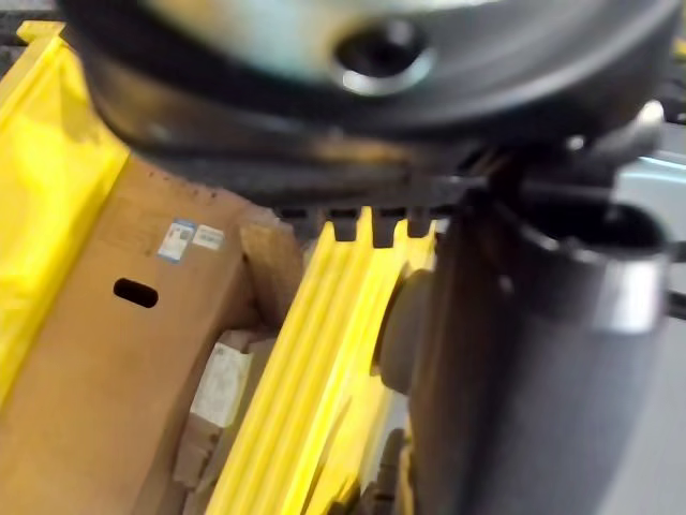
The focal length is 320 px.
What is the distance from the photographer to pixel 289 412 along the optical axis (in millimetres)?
209

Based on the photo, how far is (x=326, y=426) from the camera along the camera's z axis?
0.21 m

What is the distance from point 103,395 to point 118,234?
24.4 cm

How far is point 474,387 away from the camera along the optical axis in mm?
60

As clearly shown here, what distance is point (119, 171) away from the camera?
0.55 meters

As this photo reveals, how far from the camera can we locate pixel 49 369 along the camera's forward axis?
1.585 ft

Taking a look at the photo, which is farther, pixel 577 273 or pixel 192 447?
pixel 192 447

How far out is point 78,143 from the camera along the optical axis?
1.654 feet

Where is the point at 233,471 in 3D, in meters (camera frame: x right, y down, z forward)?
(-0.080, 0.125, 0.211)

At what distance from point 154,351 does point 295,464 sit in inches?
12.68

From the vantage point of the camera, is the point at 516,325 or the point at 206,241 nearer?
the point at 516,325

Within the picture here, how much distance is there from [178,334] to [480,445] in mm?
446

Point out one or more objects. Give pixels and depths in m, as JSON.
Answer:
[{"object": "cardboard box", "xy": [117, 353], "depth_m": 0.446}]

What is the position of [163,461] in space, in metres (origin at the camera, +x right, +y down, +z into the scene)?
(-0.233, 0.220, 0.389)

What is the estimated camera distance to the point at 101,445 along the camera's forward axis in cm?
41.0

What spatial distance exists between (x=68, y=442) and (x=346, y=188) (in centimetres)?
58.8

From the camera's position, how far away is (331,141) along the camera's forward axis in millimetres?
47

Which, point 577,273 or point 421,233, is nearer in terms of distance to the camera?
point 577,273
